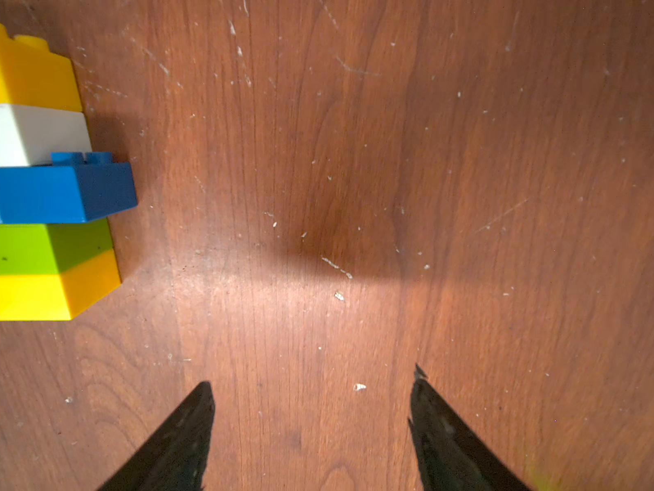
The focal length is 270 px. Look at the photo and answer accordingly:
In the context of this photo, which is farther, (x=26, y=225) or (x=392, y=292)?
(x=392, y=292)

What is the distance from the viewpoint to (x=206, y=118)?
0.382ft

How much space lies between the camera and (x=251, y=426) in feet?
0.541

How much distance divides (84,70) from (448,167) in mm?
158

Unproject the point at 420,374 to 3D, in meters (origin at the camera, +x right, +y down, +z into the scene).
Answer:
(0.052, 0.067, 0.157)

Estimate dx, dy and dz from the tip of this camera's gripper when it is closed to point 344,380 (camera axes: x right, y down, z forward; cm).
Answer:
(1.2, 2.1, 6.1)

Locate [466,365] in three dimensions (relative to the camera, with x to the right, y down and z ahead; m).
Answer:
(0.077, 0.062, 0.156)

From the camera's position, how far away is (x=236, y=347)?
149 millimetres

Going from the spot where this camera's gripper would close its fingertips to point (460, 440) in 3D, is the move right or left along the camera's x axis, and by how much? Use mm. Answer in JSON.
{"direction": "right", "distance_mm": 36}

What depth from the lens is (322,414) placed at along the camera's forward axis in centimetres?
16.3

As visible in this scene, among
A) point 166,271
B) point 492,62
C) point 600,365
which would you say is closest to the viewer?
point 492,62

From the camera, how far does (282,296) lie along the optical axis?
141mm

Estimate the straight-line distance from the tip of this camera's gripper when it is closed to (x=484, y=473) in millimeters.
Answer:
49

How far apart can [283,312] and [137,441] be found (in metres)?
0.125

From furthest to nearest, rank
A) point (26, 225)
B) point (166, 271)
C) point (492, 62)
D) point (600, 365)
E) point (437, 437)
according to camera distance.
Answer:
point (600, 365), point (166, 271), point (492, 62), point (26, 225), point (437, 437)

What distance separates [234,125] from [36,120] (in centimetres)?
6.6

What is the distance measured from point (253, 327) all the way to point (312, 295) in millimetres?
36

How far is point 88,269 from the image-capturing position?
4.55 inches

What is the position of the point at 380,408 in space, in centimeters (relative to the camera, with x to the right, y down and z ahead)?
(3.1, 8.9, 16.3)

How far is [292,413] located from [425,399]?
10.6cm

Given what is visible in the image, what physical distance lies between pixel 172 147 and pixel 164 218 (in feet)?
0.101

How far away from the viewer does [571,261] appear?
140 millimetres

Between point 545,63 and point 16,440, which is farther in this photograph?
point 16,440

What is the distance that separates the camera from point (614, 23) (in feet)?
0.365

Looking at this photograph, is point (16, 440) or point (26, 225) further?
point (16, 440)

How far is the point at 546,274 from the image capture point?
0.142 meters

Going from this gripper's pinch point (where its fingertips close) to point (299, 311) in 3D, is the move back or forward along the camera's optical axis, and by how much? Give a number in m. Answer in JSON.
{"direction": "forward", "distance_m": 0.048}
